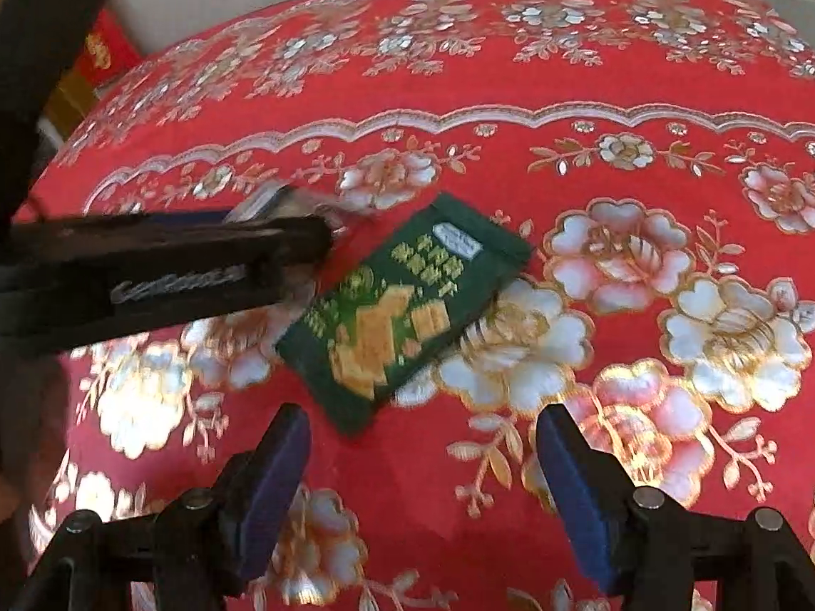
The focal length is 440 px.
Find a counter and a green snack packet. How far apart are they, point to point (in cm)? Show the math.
Counter: pixel (713, 114), depth ~ 18.9 cm
Green snack packet: pixel (403, 310), depth ~ 15.3 cm
Offset across the image ~ 19.8 cm
Depth offset = 18.9 - 15.3 = 3.6 cm
Distance = sqrt(offset across the image**2 + depth offset**2) = sqrt(19.8**2 + 3.6**2) = 20.1 cm
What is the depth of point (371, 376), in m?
0.14
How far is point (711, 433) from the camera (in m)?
0.12
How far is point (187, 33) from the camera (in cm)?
47.7
